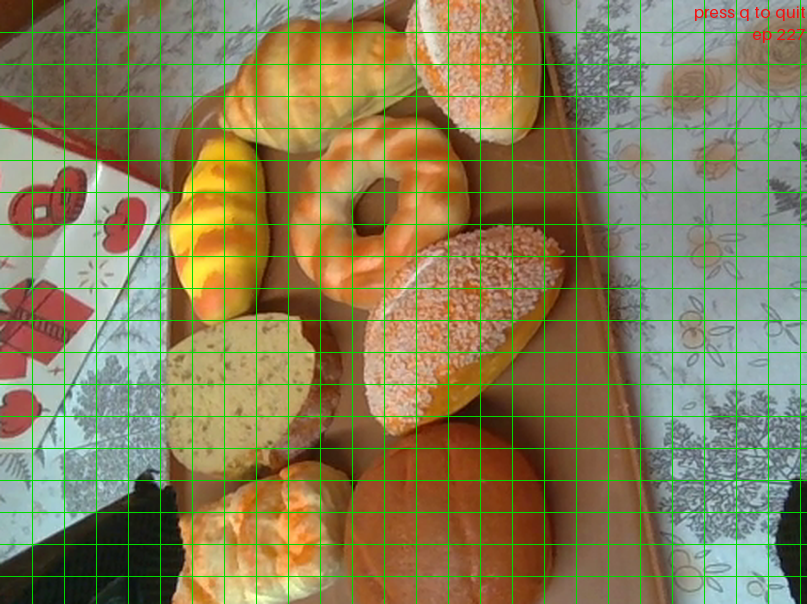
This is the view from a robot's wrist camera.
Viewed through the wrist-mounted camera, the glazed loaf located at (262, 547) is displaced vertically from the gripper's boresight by 6.1 in down.
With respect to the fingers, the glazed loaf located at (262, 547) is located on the left.
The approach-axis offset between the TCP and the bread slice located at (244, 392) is 8.3 in.
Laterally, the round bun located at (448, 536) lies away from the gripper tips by 0.4 in left.
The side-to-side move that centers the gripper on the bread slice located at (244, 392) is 4.8 in left.
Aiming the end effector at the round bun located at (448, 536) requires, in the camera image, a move down.
